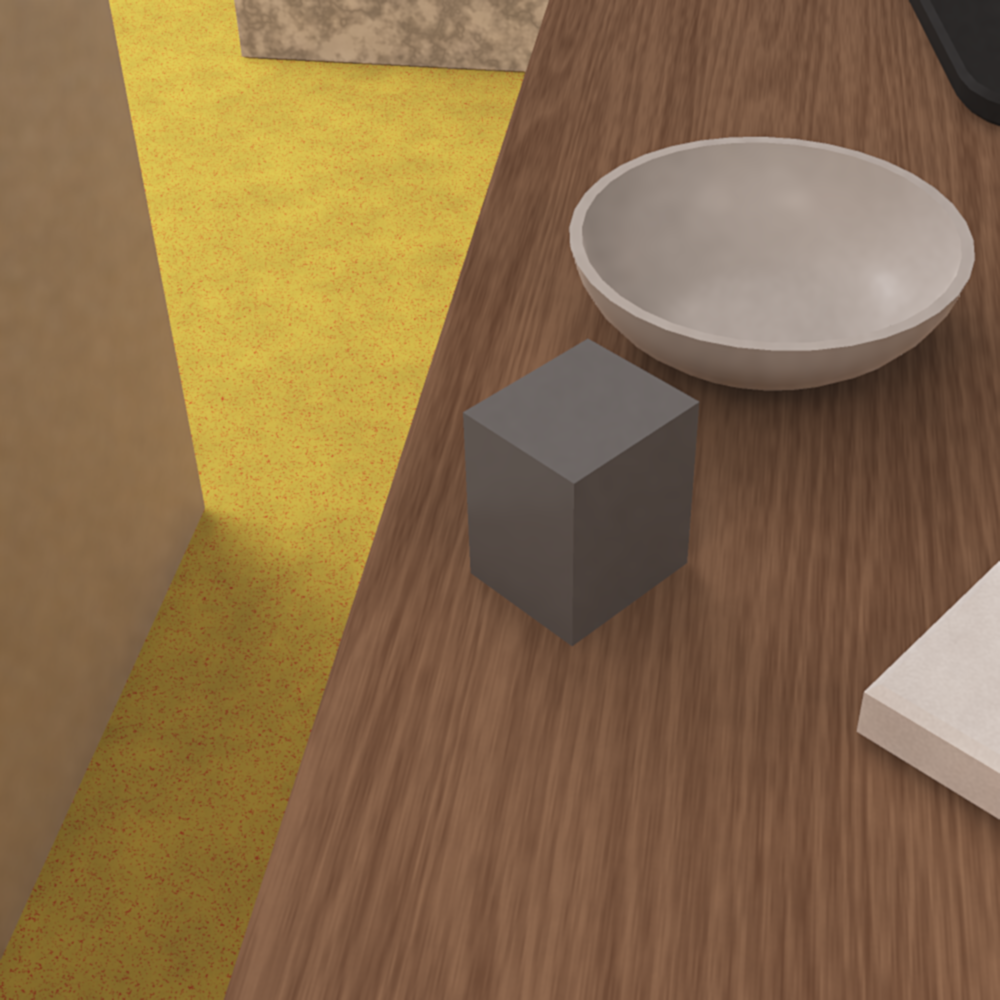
(1) what is distance between the surface at (970, 32) and the block seen at (579, 488)
A) 29 cm B) 49 cm C) 82 cm
Solution: A
(2) what is distance between the surface at (927, 633) and the bowl seen at (770, 259)
A) 9 cm B) 15 cm C) 25 cm D) 42 cm
Solution: B
(3) what is distance between the surface at (937, 220) and the surface at (605, 513)
A) 4 cm B) 8 cm C) 14 cm
Solution: C
(4) what is distance between the surface at (346, 181) and the surface at (280, 183)
A) 14 cm B) 7 cm C) 27 cm D) 53 cm
Solution: B
(5) Next: the bowl seen at (770, 259) or the block seen at (579, 488), which is closer to the camera?
A) the block B) the bowl
Solution: A
(6) the surface at (937, 220) further than 30 cm from cam
A) Yes B) No
Solution: A
(7) How much farther from the viewer is the surface at (895, 248) than the surface at (927, 633)?
A) 18 cm B) 31 cm C) 10 cm
Solution: C
(8) At what distance from the camera does the surface at (280, 183) appear?
A) 172 cm B) 87 cm
Solution: A
